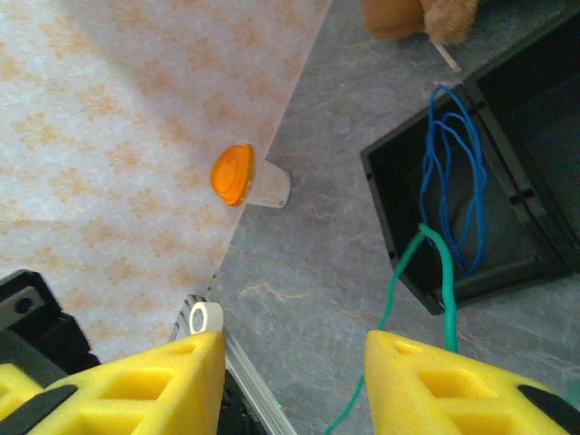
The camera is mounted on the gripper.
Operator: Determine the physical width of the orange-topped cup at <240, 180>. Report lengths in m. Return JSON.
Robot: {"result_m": 0.09}
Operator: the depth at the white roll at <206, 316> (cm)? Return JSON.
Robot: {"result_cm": 64}
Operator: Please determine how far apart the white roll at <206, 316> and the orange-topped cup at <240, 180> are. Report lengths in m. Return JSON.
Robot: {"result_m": 0.28}
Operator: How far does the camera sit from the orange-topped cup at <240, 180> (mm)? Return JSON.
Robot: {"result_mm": 519}
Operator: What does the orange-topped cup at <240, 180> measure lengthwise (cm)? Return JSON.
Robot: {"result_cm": 12}
